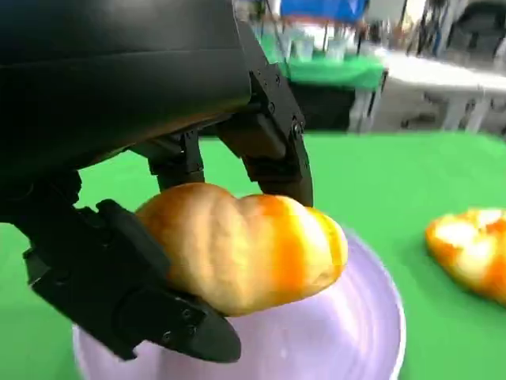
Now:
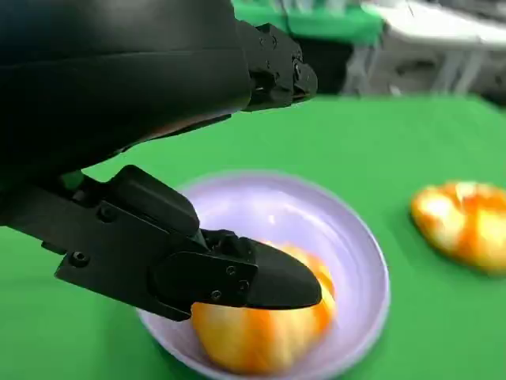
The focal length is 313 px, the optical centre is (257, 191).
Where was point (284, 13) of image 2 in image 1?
[284, 63]
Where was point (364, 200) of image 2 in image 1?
[371, 231]
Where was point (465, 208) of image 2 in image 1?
[488, 236]
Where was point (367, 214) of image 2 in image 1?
[375, 245]
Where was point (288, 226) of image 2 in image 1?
hidden
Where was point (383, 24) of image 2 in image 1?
[383, 72]
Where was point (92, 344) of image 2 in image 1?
out of view
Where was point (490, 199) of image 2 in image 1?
out of view
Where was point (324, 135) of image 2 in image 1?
[326, 168]
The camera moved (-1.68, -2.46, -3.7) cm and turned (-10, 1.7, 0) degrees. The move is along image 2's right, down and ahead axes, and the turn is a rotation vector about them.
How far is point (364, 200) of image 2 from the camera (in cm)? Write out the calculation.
Same point in image 1: (371, 231)
Lens distortion: small
With the camera's turn undone = (371, 231) rotated by (10, -1.7, 0) degrees = (360, 176)
Parallax in y = 176 - 200 = -24 px
Pixels from centre = 176 - 191 = -15 px
Depth = (focal length × move down - pixels from centre × move ahead) / parallax = (313 × (-2.46) - (-15) × (-3.7)) / (-24) = (-769.98 - 55.5) / (-24) = -825.48 / (-24) = 34.4 cm
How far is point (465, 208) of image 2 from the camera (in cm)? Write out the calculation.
Same point in image 1: (488, 236)
Lens distortion: small
With the camera's turn undone = (488, 236) rotated by (10, -1.7, 0) degrees = (472, 181)
Parallax in y = 181 - 208 = -27 px
Pixels from centre = 181 - 191 = -10 px
Depth = (focal length × move down - pixels from centre × move ahead) / parallax = (313 × (-2.46) - (-10) × (-3.7)) / (-27) = (-769.98 - 37) / (-27) = -806.98 / (-27) = 29.9 cm
